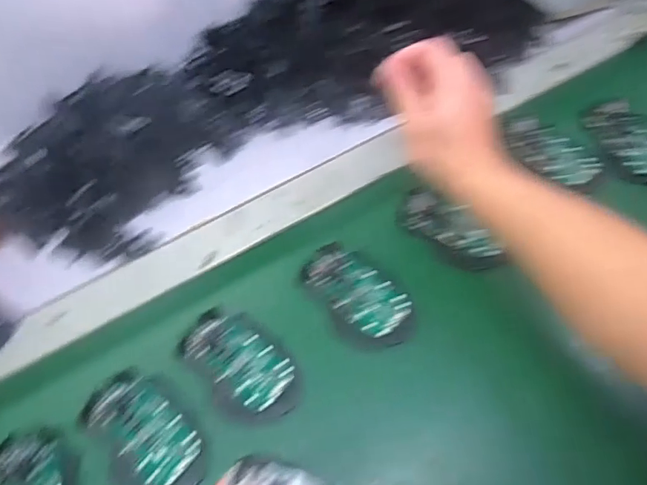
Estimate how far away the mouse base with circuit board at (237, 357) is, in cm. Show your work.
Edges: (195, 323), (290, 409)
Real size ≈ 11.2 cm
Size in pixels = √((290 - 195)² + (409 - 323)²) = 128 px
Focal length ≈ 490 px
Distance from the camera = focal length · real size / size in pixels = 490 · 11.2 / 128 = 42.9 cm
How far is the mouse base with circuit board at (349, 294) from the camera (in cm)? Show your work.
Edges: (309, 257), (405, 339)
Real size ≈ 11.6 cm
Size in pixels = √((405 - 309)² + (339 - 257)²) = 126 px
Distance from the camera = focal length · real size / size in pixels = 490 · 11.6 / 126 = 45.1 cm
